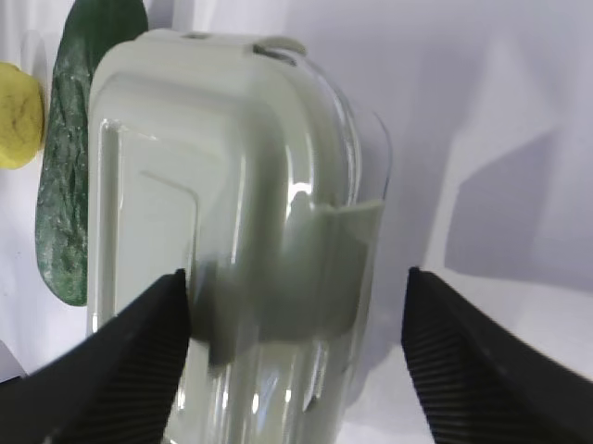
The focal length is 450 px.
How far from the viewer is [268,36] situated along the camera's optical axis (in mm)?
172

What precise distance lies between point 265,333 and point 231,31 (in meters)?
0.130

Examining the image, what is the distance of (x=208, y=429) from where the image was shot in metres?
0.121

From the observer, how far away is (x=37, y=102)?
30.6cm

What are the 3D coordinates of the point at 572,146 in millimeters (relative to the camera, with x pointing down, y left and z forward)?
(-14, -67, 113)

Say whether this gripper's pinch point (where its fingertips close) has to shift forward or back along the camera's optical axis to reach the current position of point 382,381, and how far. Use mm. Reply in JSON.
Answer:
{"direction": "forward", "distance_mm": 37}

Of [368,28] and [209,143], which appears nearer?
[209,143]

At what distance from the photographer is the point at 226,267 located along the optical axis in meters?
0.106

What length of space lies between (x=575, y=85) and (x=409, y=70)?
0.148 feet

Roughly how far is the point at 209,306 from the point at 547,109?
98 mm

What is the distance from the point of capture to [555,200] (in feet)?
0.382

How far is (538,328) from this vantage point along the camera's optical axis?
12.3cm

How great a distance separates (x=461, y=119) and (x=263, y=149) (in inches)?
2.52

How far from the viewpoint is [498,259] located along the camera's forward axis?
127 millimetres

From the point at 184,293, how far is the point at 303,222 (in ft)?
0.126

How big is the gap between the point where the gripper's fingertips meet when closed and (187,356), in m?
0.034

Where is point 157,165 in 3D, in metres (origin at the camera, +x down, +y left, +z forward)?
(-0.011, 0.038, 0.124)

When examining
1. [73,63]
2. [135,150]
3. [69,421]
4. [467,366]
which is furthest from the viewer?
[73,63]

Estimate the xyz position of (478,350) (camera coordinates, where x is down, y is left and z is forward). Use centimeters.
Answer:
(2.6, -3.2, 8.1)

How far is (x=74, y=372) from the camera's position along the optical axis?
2.94 inches

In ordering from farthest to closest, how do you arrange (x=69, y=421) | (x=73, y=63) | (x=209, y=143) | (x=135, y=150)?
(x=73, y=63)
(x=135, y=150)
(x=209, y=143)
(x=69, y=421)

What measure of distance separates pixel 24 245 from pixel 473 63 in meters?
0.375

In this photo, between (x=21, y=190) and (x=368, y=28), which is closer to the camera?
(x=368, y=28)

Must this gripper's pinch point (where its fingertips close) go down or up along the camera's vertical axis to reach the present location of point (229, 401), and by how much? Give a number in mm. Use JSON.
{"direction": "down", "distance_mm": 24}

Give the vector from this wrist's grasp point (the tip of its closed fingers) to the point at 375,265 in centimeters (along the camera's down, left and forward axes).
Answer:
(-0.5, -2.7, 3.2)

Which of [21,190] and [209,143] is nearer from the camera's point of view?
[209,143]

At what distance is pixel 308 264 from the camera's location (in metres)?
0.101
